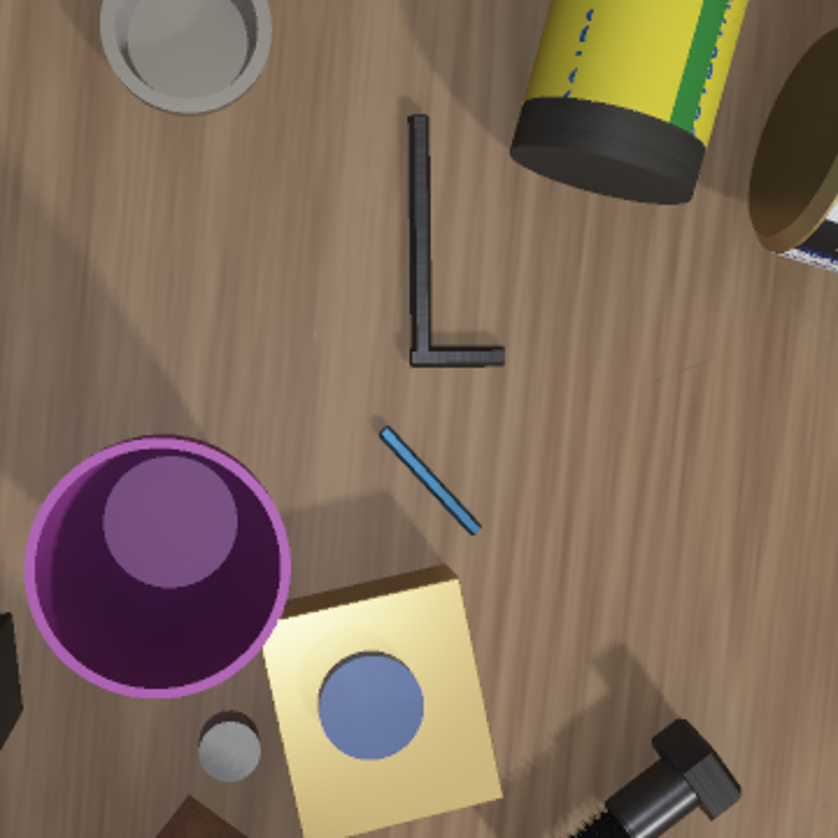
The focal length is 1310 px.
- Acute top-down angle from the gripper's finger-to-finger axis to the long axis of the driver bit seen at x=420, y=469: 49 degrees
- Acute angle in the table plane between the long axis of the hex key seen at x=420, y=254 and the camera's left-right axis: 89 degrees
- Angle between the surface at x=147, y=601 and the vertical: 11 degrees
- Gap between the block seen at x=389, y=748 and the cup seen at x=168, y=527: 1.1 cm
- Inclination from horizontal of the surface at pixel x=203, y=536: 0 degrees
